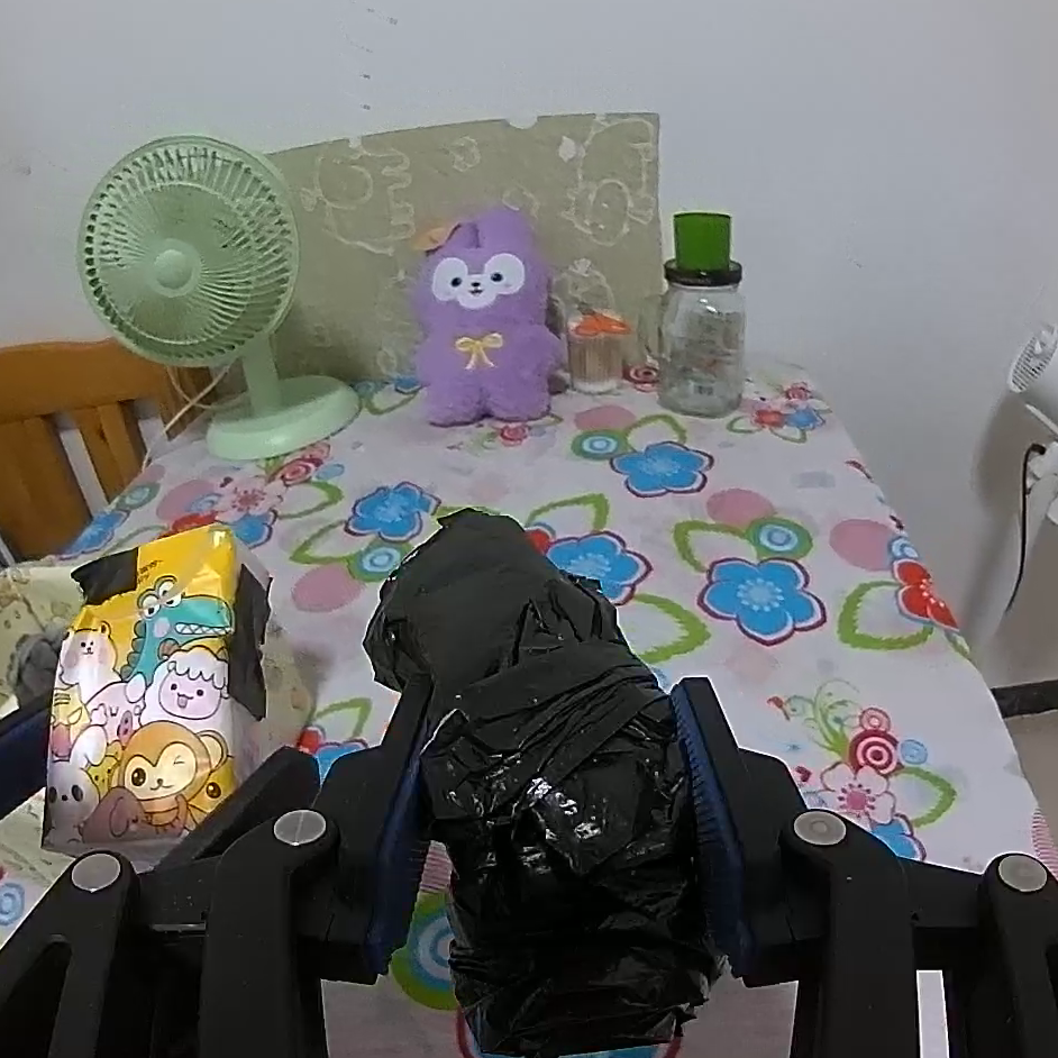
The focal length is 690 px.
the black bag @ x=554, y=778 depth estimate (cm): 9
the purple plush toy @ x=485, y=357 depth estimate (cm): 63
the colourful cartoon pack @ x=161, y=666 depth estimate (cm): 12
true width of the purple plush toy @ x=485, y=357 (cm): 12
